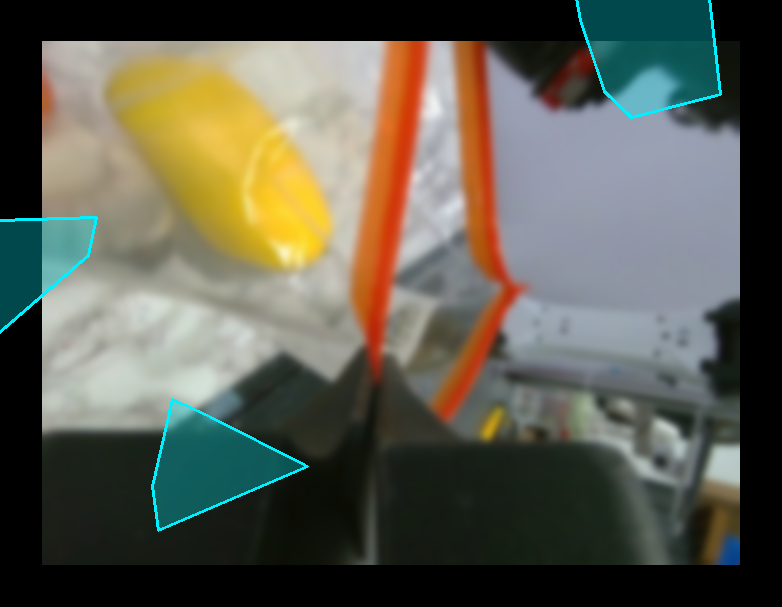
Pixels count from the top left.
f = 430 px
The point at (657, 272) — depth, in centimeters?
67.7 cm

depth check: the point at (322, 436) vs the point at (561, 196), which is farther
the point at (561, 196)

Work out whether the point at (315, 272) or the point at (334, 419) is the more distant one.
the point at (315, 272)

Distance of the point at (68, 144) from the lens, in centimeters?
24.8 cm

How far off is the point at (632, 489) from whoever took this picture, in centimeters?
3.3 cm

